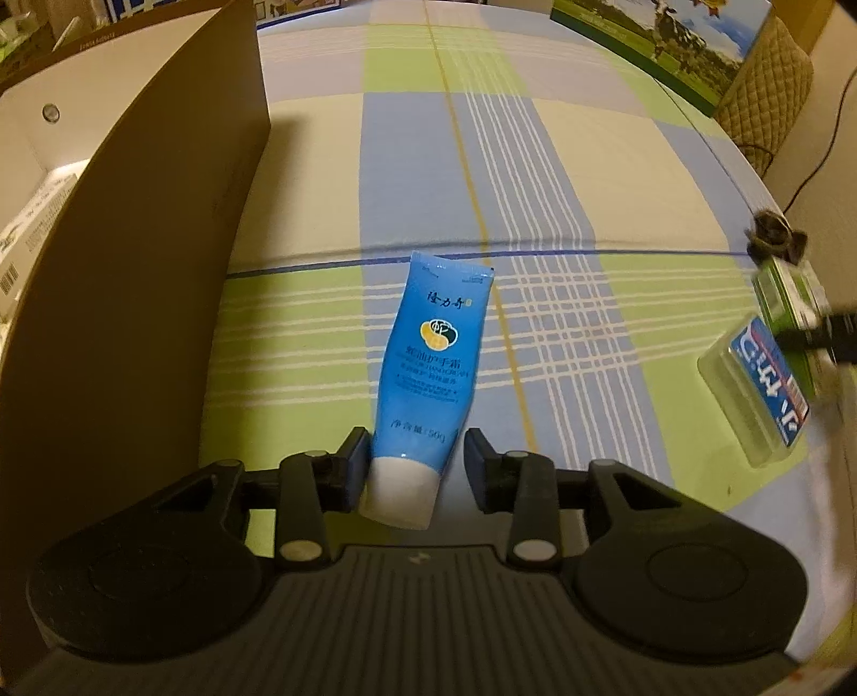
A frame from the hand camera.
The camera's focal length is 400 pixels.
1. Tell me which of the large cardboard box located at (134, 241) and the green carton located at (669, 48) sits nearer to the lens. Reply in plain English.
Looking at the large cardboard box located at (134, 241) and the green carton located at (669, 48), what sits nearer the lens is the large cardboard box.
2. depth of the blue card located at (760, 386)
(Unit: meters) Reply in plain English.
In this image, the depth of the blue card located at (760, 386) is roughly 0.158 meters.
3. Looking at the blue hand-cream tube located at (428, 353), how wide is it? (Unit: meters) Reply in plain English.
The physical width of the blue hand-cream tube located at (428, 353) comes out to 0.039 meters.
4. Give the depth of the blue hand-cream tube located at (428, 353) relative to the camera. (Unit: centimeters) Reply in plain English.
The camera is separated from the blue hand-cream tube located at (428, 353) by 16.9 centimeters.
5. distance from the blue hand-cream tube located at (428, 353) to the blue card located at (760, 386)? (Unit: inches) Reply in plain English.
Between the blue hand-cream tube located at (428, 353) and the blue card located at (760, 386), the distance is 7.2 inches.
